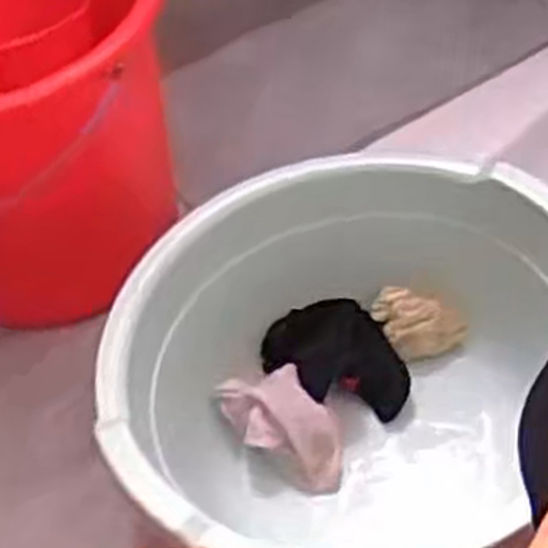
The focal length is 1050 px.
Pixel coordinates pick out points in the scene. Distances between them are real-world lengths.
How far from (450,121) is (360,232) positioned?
32.1cm

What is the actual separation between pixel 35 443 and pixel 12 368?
0.074m

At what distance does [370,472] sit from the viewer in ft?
2.798

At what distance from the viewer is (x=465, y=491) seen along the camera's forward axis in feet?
2.708

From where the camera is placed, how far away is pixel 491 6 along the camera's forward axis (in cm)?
119.5

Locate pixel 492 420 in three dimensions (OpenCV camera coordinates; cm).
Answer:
(18.0, 12.1, 85.7)

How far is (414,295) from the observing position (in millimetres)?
902

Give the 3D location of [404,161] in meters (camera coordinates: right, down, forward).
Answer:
(0.111, -0.095, 0.878)

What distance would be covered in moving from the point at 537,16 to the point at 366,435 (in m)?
0.605

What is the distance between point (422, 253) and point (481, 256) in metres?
0.051

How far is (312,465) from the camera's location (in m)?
0.855

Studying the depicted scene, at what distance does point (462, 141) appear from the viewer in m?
1.135

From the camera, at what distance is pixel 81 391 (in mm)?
952

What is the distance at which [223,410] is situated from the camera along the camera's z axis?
2.872 ft

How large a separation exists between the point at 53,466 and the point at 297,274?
0.264 metres

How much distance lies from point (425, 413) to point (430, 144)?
0.372m

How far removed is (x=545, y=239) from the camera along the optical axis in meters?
0.851

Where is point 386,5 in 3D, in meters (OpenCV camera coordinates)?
(0.127, -0.304, 1.171)
